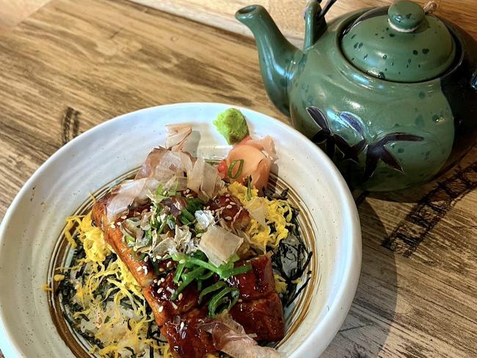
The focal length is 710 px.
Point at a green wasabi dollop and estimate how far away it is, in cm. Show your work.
Pixel: (232, 125)
Edge pixels: (224, 111), (241, 139)
Apparent size = √((241 − 224)² + (139 − 111)²) = 33 px
Actual size ≈ 2.2 cm
Distance from the camera = focal length × actual size ÷ apparent size = 710 × 2.2 ÷ 33 = 47.3 cm
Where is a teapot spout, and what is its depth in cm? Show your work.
Pixel: (271, 53)
Edge pixels: (255, 5), (288, 114)
Apparent size = √((288 − 255)² + (114 − 5)²) = 114 px
Actual size ≈ 7.8 cm
Distance from the camera = focal length × actual size ÷ apparent size = 710 × 7.8 ÷ 114 = 48.6 cm
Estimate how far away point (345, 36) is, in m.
0.452
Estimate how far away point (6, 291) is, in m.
0.421
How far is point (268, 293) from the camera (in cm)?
40.9
